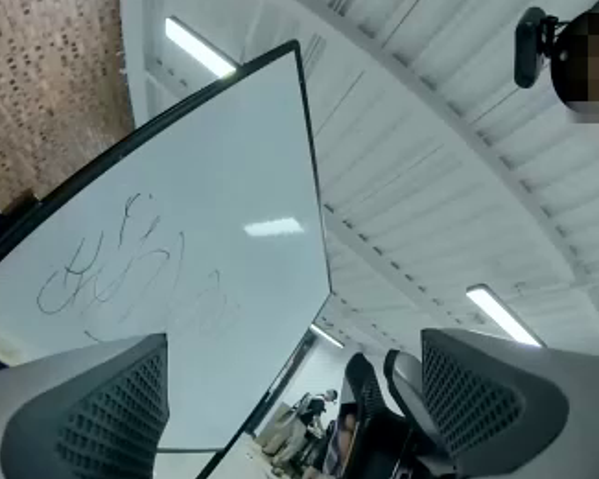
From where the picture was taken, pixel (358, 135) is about 2.09 metres away.
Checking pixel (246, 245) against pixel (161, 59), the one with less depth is pixel (246, 245).
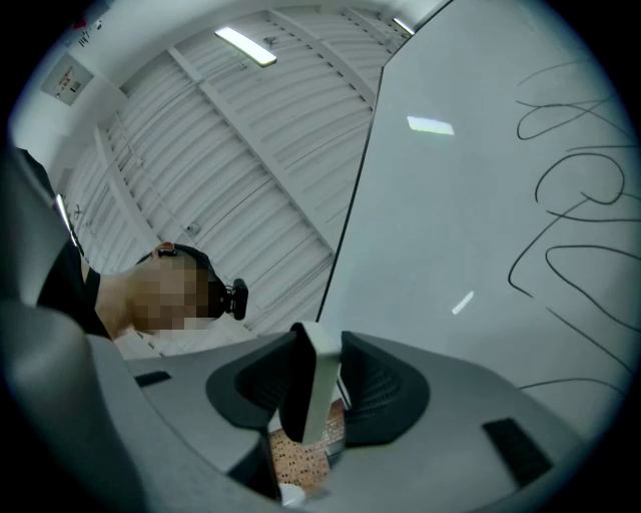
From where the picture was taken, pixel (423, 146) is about 0.21 metres away.
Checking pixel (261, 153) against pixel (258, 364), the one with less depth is pixel (258, 364).
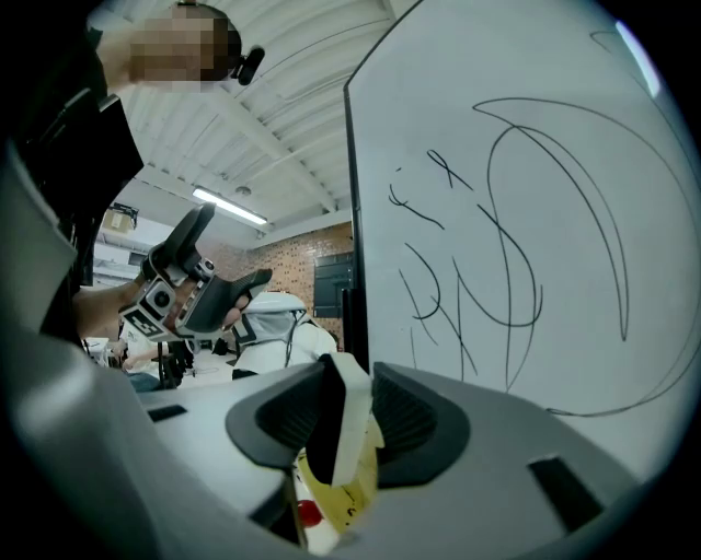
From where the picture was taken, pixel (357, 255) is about 0.22 metres away.
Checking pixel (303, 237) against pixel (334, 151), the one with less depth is pixel (334, 151).
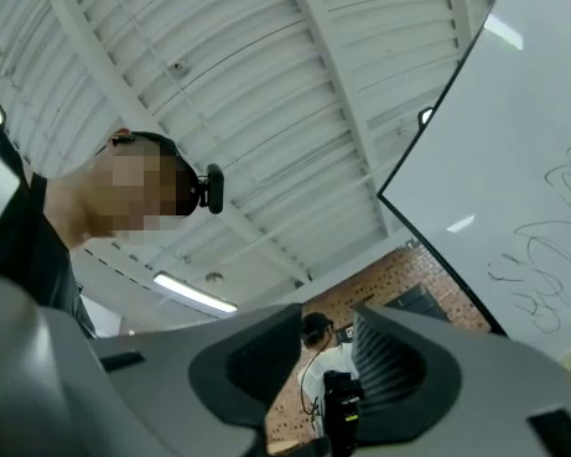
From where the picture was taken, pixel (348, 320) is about 2.28 metres away.
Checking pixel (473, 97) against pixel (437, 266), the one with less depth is pixel (473, 97).
